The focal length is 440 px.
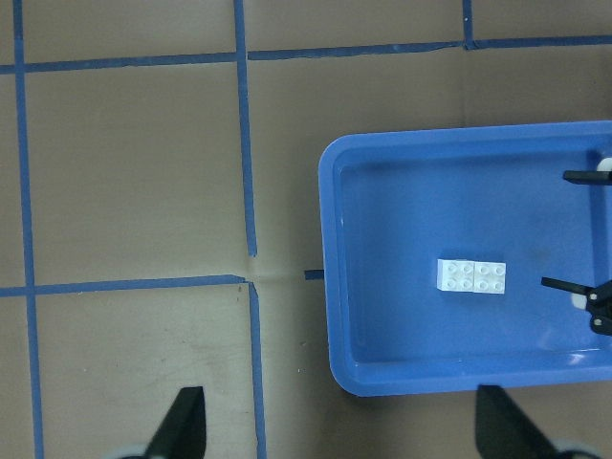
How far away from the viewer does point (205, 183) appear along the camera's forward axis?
480mm

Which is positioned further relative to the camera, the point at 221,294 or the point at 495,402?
the point at 221,294

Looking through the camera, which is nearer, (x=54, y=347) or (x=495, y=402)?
(x=495, y=402)

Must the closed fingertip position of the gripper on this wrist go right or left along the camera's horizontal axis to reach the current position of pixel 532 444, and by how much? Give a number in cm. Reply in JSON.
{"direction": "right", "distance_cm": 4.4}

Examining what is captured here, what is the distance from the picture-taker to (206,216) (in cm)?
48.0

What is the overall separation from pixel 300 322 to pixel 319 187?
0.149 meters

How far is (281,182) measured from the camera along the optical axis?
0.480 metres

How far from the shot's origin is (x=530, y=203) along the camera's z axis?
1.570 ft

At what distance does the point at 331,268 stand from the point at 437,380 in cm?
15.7

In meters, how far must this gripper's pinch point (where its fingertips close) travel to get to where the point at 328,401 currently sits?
0.345

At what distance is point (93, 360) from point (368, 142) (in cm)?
37.6

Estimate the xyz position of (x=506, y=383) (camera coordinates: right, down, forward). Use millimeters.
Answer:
(200, 158, 450)

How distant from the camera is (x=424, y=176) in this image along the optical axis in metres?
0.478

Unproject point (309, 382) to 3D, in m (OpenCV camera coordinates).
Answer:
(-0.001, 0.166, 0.480)

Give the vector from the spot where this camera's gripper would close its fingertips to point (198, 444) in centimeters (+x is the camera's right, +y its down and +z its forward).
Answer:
(-4.6, 0.8, -2.4)

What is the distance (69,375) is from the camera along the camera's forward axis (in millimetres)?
480

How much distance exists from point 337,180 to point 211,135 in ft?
0.474

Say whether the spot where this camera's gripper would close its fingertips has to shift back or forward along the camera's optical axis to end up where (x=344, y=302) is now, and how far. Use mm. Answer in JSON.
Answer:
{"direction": "forward", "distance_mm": 312}

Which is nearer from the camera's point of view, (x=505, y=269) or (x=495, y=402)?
(x=495, y=402)

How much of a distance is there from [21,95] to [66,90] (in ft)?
0.162

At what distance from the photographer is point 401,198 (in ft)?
1.569

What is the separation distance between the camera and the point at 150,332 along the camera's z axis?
1.574ft

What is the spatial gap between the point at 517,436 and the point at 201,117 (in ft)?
1.440

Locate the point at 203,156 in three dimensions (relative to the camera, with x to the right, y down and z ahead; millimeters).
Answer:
(-116, -79, 479)

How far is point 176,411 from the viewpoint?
12.6cm
